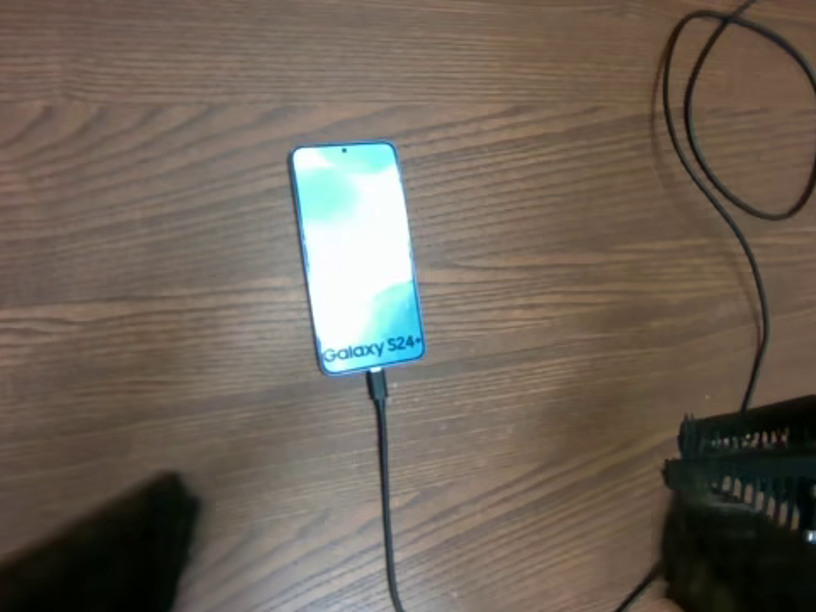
(1) What is the fingertip distance to the phone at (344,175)? Tell me briefly.
Solution: The distance from the fingertips to the phone is 32.0cm.
